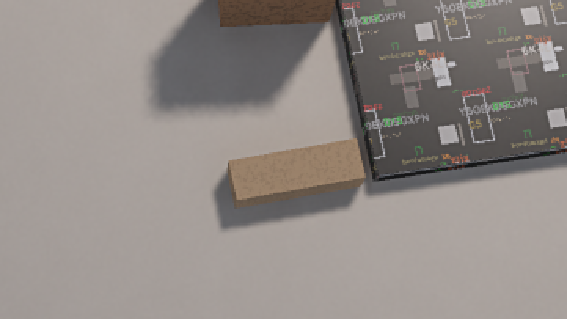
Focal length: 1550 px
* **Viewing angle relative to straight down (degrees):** 18
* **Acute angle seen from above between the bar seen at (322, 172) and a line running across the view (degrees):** 12
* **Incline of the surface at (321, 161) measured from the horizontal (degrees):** 0
